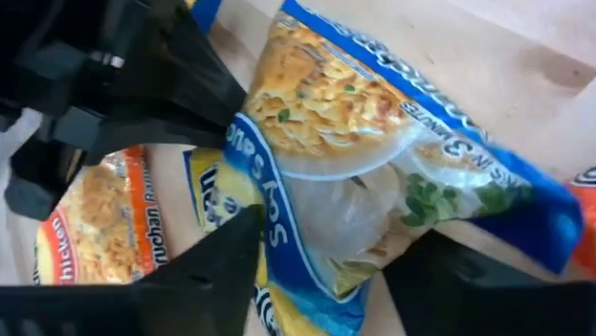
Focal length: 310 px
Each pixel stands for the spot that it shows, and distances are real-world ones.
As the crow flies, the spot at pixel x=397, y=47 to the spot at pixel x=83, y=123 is 130 millimeters.
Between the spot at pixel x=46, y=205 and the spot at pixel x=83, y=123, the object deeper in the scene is the spot at pixel x=46, y=205.
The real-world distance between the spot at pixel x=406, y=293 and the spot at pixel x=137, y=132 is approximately 117 millimeters.
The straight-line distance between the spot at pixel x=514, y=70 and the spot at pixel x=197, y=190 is 136 millimeters.
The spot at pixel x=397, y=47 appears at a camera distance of 133 millimeters.
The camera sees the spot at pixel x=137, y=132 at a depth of 130 millimeters.
